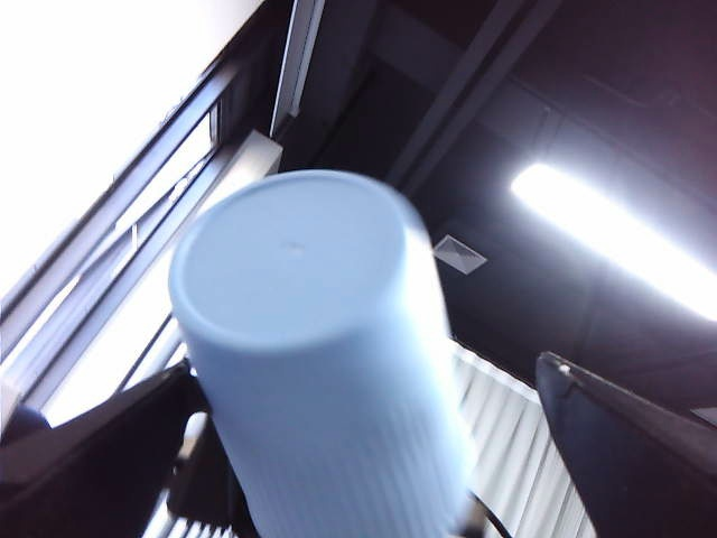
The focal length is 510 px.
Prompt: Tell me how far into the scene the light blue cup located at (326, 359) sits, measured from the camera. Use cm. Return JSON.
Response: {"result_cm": 9.1}

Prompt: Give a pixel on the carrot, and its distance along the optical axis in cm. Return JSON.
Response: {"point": null, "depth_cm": null}

